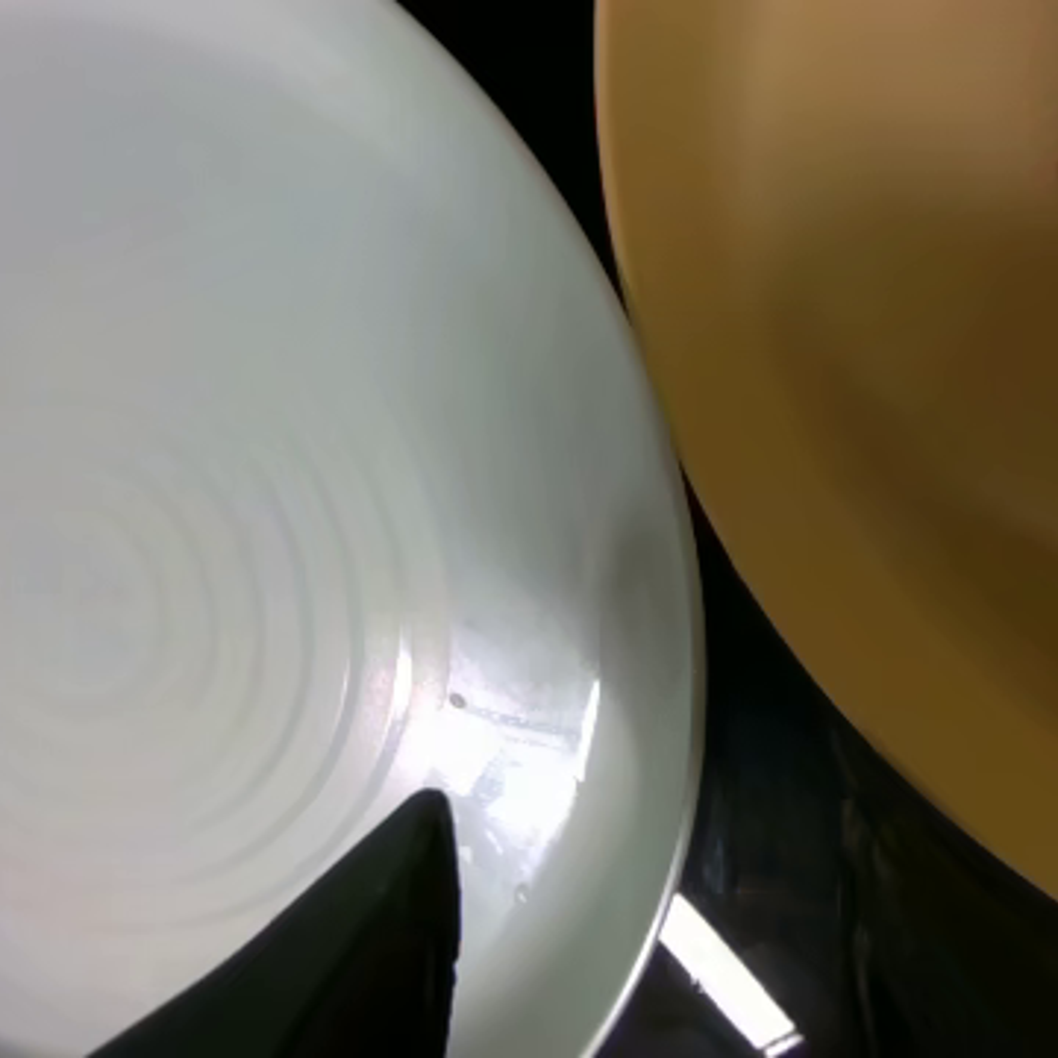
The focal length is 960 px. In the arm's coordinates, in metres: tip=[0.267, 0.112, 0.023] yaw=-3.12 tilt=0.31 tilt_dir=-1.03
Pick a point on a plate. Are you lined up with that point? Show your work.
Plate: at (198, 542)
Where the gripper would land: (658, 803)
Offset right in the picture ~ -0.060 m
Offset up in the picture ~ 0.027 m
Picture right, in the arm's axes = (cos(yaw), sin(yaw)) = (cos(-3.12), sin(-3.12)) = (-1.000, -0.022)
Picture up, in the arm's axes = (-sin(yaw), cos(yaw)) = (0.022, -1.000)
Move = offset right * picture right + offset up * picture up = -0.060 * (-1.000, -0.022) + 0.027 * (0.022, -1.000) = (0.061, -0.026) m
Target = tip + move = (0.267, 0.112) + (0.061, -0.026) = (0.328, 0.086) m
Length of the move = sqrt(0.061**2 + (-0.026)**2) = 0.066 m
Lined up (within 0.02 m)? 0.066 >= 0.02, so no
